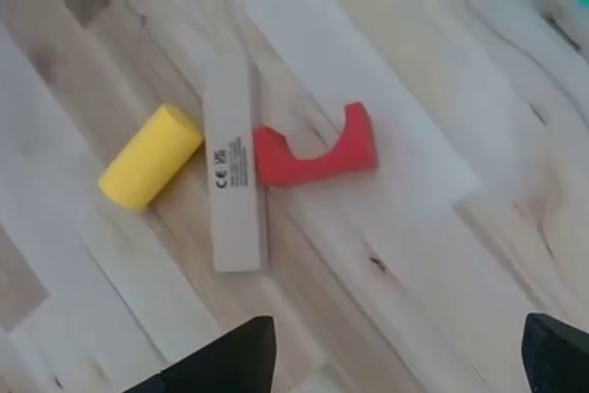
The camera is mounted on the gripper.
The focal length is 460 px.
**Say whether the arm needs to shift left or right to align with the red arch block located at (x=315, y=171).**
left

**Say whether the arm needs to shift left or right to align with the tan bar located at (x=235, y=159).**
left

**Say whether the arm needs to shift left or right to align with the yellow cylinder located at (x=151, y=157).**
left

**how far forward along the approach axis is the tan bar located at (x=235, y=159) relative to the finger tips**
17.1 centimeters

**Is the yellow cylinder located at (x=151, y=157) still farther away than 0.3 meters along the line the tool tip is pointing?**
no

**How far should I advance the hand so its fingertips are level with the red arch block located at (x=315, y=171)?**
14.9 centimeters

